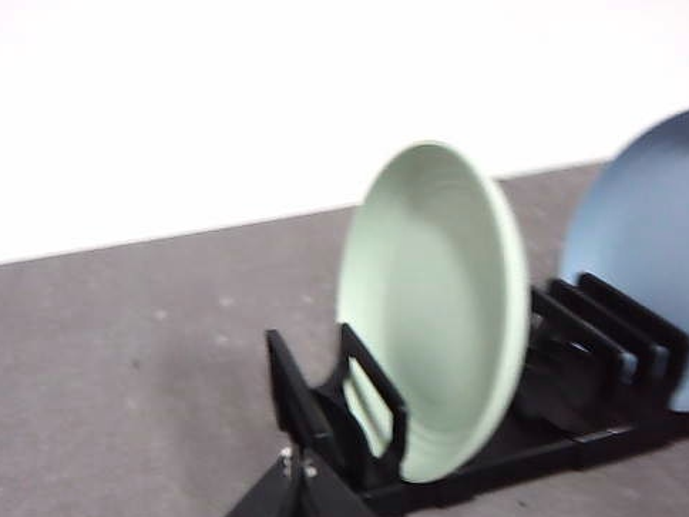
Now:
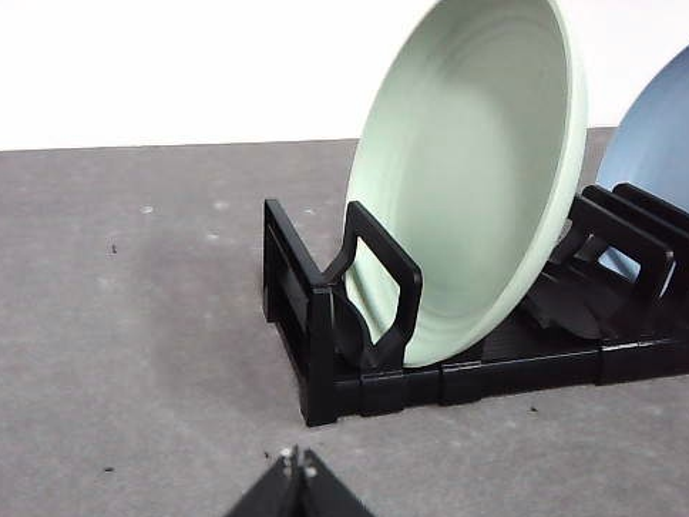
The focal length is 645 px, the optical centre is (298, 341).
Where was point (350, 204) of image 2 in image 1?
[343, 323]
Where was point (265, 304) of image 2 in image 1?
[276, 413]
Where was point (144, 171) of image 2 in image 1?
[153, 270]
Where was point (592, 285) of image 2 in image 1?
[567, 372]
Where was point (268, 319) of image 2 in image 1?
[280, 428]
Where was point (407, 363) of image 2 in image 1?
[407, 478]
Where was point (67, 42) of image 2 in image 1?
[71, 157]
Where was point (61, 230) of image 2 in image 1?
[86, 347]
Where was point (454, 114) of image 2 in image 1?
[426, 244]
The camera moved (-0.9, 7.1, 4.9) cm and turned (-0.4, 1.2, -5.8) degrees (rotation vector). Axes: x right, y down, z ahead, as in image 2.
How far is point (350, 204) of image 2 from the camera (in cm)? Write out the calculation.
Same point in image 1: (343, 323)
Lens distortion: small
Corrected for the turn = (343, 323) rotated by (0.4, -1.2, 5.8) degrees = (331, 322)
Shift in y = 322 − 204 = 118 px
Pixels from centre = 322 − 341 = -19 px
Depth = (focal length × move down − pixels from centre × move ahead) ÷ shift = (645 × 7.1 − (-19) × 4.9) ÷ 118 = (4579.5 − (-93.1)) ÷ 118 = 4672.6 ÷ 118 = 39.6 cm
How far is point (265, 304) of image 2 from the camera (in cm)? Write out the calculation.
Same point in image 1: (276, 413)
Lens distortion: small
Corrected for the turn = (276, 413) rotated by (0.4, -1.2, 5.8) degrees = (256, 405)
Shift in y = 405 − 304 = 101 px
Pixels from centre = 405 − 341 = 64 px
Depth = (focal length × move down − pixels from centre × move ahead) ÷ shift = (645 × 7.1 − 64 × 4.9) ÷ 101 = (4579.5 − 313.6) ÷ 101 = 4265.9 ÷ 101 = 42.2 cm
